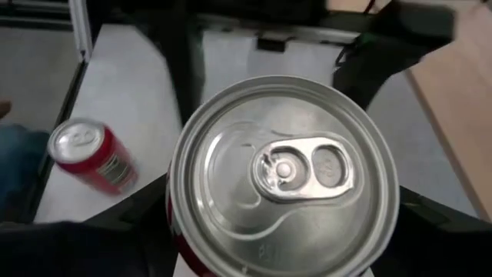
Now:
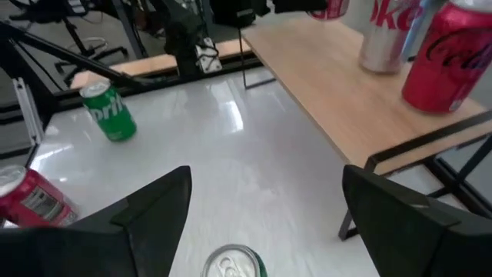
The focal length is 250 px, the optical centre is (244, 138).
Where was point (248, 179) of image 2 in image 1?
hidden
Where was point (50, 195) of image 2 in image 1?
[121, 160]
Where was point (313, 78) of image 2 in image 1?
[470, 114]
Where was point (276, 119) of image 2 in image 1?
hidden
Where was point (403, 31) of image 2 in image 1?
out of view
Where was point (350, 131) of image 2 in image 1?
out of view
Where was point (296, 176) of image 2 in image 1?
hidden
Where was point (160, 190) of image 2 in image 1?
on the gripper
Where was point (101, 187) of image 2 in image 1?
[162, 146]
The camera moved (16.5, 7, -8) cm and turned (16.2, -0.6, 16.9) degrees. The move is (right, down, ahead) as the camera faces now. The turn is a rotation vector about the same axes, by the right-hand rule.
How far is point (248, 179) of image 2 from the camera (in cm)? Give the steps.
Same point in image 1: hidden, so can't triangulate
Depth ~ 44.6 cm
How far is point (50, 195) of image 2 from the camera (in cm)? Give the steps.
Same point in image 1: (121, 160)
Lens distortion: small
With the camera's turn undone = (121, 160) rotated by (-16.2, 0.6, -16.9) degrees = (137, 273)
Disparity in x = 137 - 50 = 87 px
Pixels from centre = 137 - 244 = -107 px
Depth = (focal length * move right - pixels from centre * move ahead) / disparity = (250 * 16.5 - (-107) * (-8)) / 87 = (4125 - 856) / 87 = 3269 / 87 = 37.6 cm
